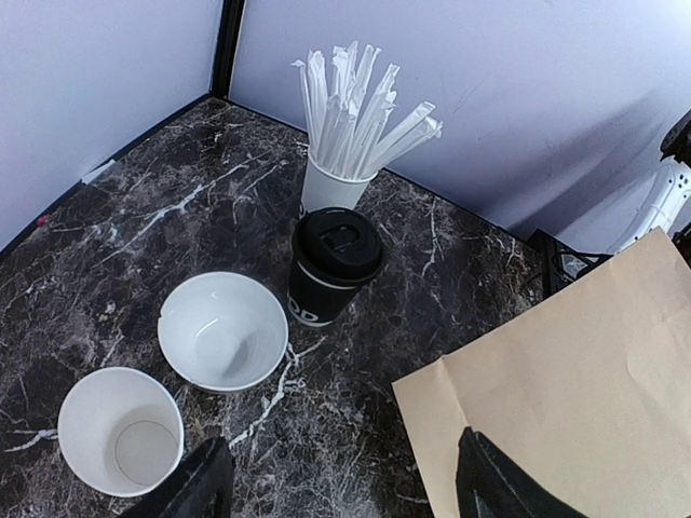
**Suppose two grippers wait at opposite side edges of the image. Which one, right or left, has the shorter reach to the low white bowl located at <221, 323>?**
Left

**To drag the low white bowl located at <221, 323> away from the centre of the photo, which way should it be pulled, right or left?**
Left

